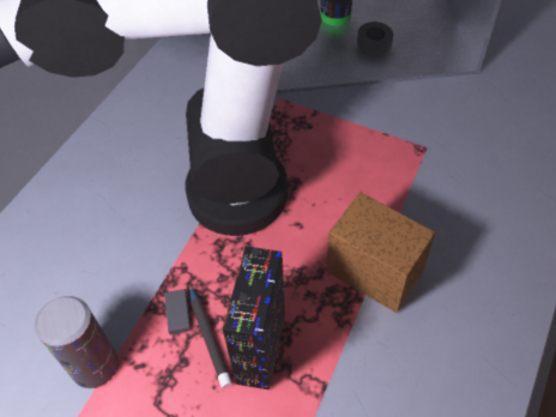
Operator: What distance separates the block @ <177, 312> from the camera?
A. 0.817 metres B. 0.497 metres
Robot: A.
Operator: What distance separates the spot at pixel <316, 290> from the camera?
A. 0.840 metres B. 1.445 metres C. 2.486 metres
Robot: A.
Operator: What distance separates the spot at pixel <28, 164> from the camera?
A. 4.102 metres B. 0.886 metres C. 8.830 metres D. 1.906 metres
Robot: D.
Operator: What distance separates the box @ <378, 251> from the camera?
A. 0.756 metres B. 1.143 metres C. 2.613 metres D. 1.728 metres
Robot: A.
Operator: What distance separates the spot at pixel <330, 23> from the camera?
A. 1.101 metres B. 2.270 metres
Robot: A.
Operator: What distance separates the spot at pixel <270, 361> from the camera?
A. 0.158 metres B. 0.341 metres C. 0.738 metres
Robot: C.
